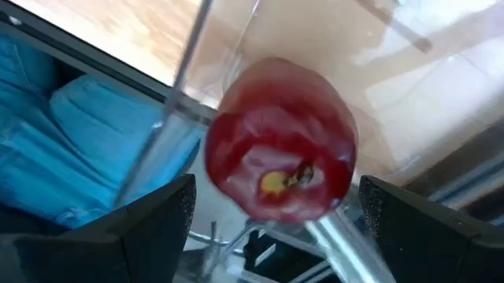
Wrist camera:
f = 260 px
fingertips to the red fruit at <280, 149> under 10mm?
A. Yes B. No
B

